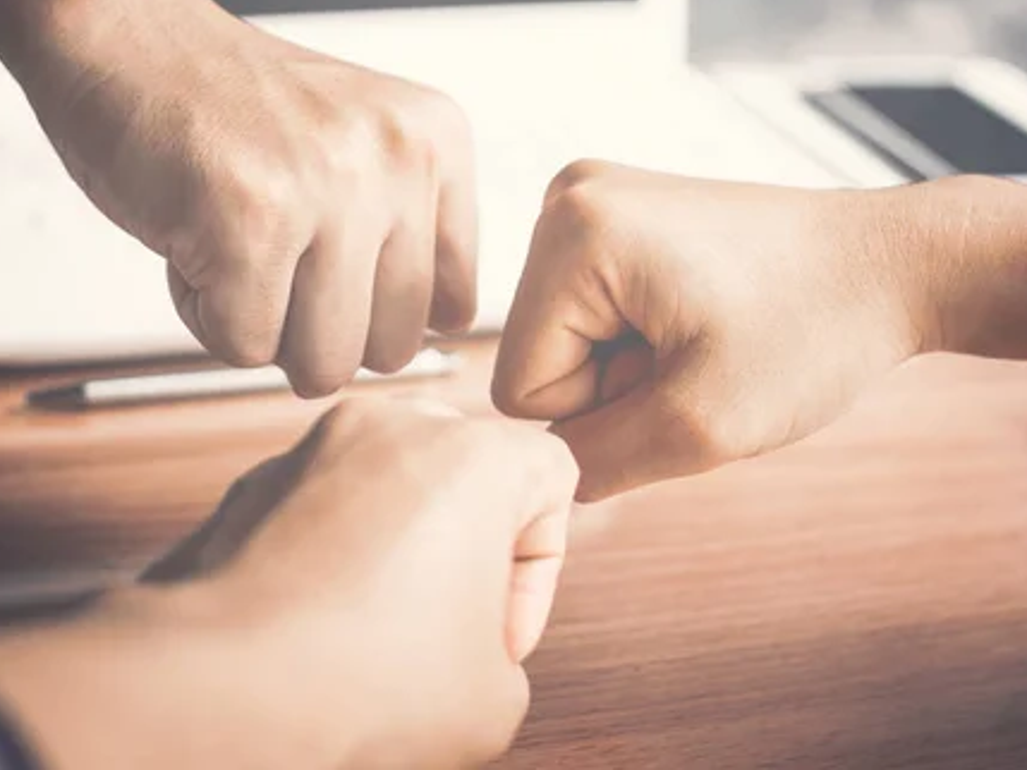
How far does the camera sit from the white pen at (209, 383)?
76 centimeters
